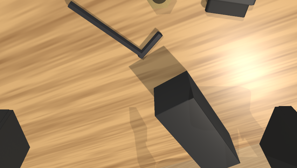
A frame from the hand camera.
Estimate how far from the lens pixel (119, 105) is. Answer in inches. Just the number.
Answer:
9.8
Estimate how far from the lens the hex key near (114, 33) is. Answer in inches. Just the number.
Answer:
7.7
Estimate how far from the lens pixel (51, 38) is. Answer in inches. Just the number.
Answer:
8.0
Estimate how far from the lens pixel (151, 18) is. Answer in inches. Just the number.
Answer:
7.6
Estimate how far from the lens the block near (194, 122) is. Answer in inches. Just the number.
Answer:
8.2
